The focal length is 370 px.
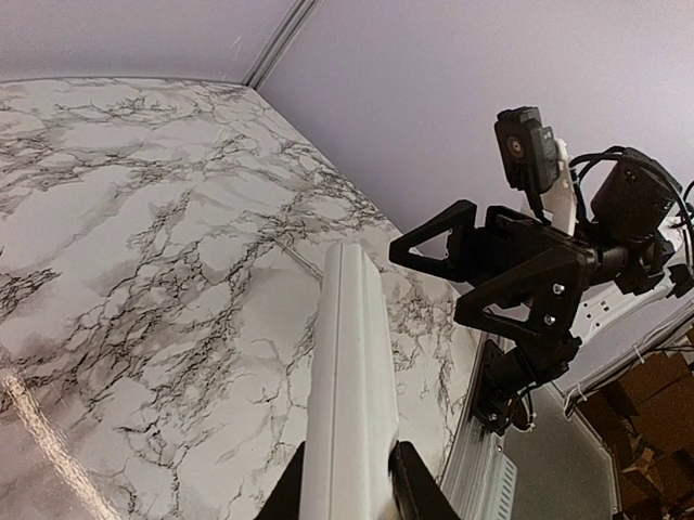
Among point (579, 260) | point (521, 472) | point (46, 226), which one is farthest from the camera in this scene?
point (521, 472)

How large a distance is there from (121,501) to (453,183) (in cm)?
67.8

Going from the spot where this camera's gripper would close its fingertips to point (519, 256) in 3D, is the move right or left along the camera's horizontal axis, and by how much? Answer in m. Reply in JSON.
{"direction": "right", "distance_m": 0.115}

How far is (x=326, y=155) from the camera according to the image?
2.472 feet

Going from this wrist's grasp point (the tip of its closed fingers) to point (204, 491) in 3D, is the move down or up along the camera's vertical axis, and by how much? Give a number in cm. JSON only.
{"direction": "down", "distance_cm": 10.0}

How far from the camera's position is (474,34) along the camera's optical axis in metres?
0.56

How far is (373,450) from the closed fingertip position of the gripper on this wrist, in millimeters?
29

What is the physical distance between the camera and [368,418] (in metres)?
0.07

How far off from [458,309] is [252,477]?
7.56 inches

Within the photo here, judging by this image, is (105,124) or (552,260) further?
(105,124)

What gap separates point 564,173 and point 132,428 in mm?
333

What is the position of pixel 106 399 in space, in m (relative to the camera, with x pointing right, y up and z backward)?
(-0.170, -0.090, -0.201)

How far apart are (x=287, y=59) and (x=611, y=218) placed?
2.414 ft

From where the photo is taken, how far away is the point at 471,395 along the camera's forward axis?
0.48 meters

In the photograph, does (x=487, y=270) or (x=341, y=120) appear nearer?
(x=487, y=270)

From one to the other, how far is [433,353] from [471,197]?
0.33m

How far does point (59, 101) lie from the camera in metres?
0.33

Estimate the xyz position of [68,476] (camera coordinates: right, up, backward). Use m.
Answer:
(-0.175, -0.128, -0.152)

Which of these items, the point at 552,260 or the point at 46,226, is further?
the point at 46,226

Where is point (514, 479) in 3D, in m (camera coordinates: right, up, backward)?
(0.219, -0.289, -0.410)

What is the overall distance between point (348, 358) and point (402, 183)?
0.65 meters

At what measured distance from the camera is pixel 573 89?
52.0 centimetres

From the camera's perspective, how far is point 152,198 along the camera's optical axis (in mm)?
346

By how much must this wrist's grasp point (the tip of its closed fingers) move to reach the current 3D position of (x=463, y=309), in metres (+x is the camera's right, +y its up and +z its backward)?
(0.056, 0.031, -0.092)

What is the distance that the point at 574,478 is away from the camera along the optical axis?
507mm

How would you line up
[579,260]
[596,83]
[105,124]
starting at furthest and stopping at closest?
[596,83], [105,124], [579,260]

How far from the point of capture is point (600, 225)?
0.24 m
